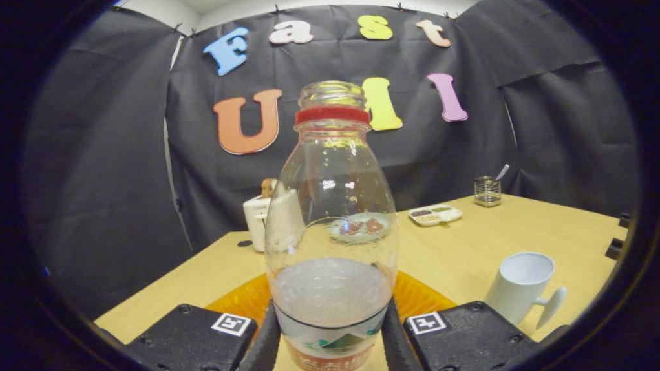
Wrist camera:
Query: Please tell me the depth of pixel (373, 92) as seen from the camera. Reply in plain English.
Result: The distance between the lens and pixel (373, 92) is 81.6 centimeters.
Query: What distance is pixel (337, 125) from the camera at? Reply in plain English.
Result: Pixel (337, 125) has a depth from the camera of 8.2 centimeters.
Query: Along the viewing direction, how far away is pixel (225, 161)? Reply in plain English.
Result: Pixel (225, 161) has a depth from the camera of 78.6 centimeters.
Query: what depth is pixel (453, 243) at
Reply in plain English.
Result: By my estimate, pixel (453, 243) is 39.3 centimeters from the camera.
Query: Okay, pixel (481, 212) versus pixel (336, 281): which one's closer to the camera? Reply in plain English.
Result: Comparing how far pixel (481, 212) and pixel (336, 281) are from the camera, the nearer is pixel (336, 281).
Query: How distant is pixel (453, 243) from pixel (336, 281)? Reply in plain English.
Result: A straight line from pixel (336, 281) to pixel (453, 243) would be 43.3 centimeters long.
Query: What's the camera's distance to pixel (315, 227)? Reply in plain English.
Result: Seen from the camera, pixel (315, 227) lies at a depth of 7.4 centimeters.
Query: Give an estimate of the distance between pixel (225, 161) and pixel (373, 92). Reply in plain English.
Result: The vector from pixel (225, 161) to pixel (373, 92) has a length of 70.5 centimeters.
